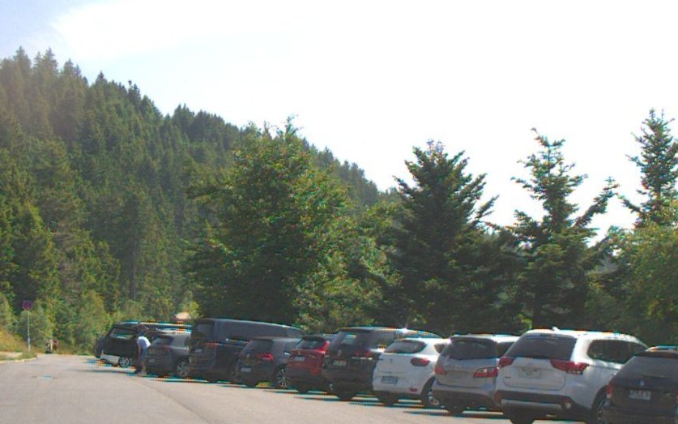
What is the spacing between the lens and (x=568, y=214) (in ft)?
142

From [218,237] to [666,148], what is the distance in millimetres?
22589

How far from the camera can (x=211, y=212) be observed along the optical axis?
195 feet

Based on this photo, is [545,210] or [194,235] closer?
[545,210]

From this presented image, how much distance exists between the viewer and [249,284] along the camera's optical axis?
162 ft

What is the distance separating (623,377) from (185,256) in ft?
139

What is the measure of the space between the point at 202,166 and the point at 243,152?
8.09m

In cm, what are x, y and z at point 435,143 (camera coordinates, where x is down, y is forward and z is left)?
(-257, 5220, -376)

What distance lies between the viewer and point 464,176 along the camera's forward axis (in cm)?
4413

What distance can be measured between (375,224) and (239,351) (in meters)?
14.9

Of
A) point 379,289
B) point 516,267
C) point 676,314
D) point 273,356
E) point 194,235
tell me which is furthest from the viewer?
point 194,235

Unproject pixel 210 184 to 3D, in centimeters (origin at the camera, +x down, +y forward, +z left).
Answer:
(-122, 6015, 592)

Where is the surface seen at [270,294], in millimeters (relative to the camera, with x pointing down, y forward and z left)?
(3028, 50254, 2668)

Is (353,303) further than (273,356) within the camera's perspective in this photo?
Yes

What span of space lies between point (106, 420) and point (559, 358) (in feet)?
25.1

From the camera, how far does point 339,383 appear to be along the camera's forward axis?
31.6 meters

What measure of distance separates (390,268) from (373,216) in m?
2.06

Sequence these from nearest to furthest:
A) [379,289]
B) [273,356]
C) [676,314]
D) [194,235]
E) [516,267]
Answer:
[676,314], [273,356], [516,267], [379,289], [194,235]

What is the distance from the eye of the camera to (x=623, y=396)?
62.9ft

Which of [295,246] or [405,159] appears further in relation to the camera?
[295,246]

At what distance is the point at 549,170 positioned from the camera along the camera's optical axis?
145 ft

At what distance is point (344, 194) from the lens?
165 feet

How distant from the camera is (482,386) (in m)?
25.5
